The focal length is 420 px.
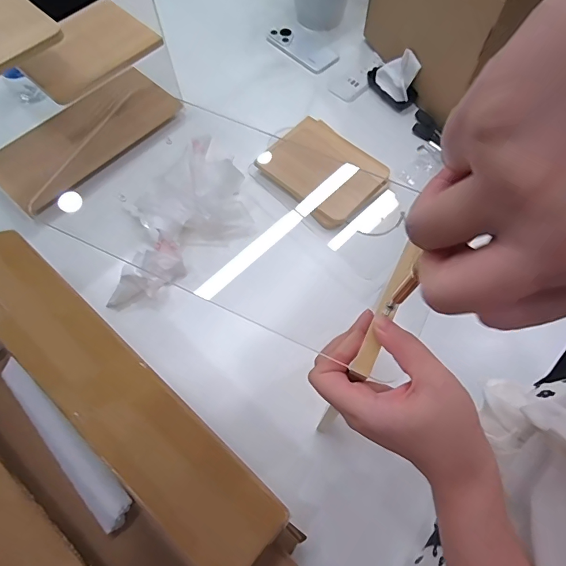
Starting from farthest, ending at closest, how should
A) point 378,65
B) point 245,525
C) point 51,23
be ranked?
point 378,65 > point 51,23 > point 245,525

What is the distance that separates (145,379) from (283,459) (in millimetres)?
209

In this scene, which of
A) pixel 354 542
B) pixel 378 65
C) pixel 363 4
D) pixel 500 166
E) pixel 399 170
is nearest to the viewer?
pixel 500 166

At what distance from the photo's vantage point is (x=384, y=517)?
1.654 ft

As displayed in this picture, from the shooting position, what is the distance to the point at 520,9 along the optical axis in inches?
21.39

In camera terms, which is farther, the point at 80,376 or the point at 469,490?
the point at 80,376

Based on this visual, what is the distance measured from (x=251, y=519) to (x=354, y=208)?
45.7cm

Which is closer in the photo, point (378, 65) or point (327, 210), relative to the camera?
point (327, 210)

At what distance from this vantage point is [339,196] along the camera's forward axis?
25.88 inches

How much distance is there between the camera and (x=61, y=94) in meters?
0.629

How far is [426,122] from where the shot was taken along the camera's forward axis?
76.1cm

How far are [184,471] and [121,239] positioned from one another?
15.79 inches

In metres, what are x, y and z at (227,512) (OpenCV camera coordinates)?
(-0.053, 0.220, 0.395)

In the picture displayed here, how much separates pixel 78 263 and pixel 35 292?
18.4 cm

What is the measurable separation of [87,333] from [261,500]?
269 mm

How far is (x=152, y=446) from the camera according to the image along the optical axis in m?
0.419

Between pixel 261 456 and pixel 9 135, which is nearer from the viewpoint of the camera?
pixel 261 456

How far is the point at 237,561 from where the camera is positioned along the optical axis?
1.191 feet

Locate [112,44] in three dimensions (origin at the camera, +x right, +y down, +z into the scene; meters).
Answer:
(-0.263, -0.369, 0.661)

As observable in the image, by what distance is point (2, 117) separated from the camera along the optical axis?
0.818 meters

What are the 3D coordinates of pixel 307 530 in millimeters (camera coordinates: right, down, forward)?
(30, 300, 496)

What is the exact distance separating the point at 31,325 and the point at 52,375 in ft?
0.224

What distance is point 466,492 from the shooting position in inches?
9.59
